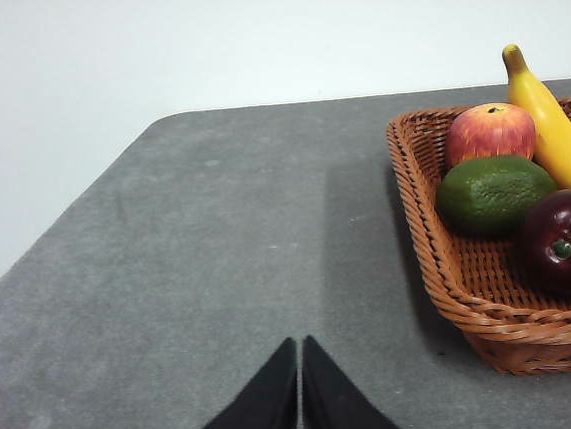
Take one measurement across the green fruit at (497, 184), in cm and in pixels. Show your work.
Actual size ~ 6.9 cm
Edge pixels: (453, 227), (525, 158)
Size in pixels = sqrt((525 - 453)**2 + (227 - 158)**2) = 100 px
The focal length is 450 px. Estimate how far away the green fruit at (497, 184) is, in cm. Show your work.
Depth = focal length * actual size / size in pixels = 450 * 6.9 / 100 = 31.1 cm
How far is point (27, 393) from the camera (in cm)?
27.1
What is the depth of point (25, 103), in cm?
71.3
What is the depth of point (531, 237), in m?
0.263
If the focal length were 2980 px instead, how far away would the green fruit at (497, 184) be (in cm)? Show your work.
Depth = focal length * actual size / size in pixels = 2980 * 6.9 / 100 = 205.6 cm
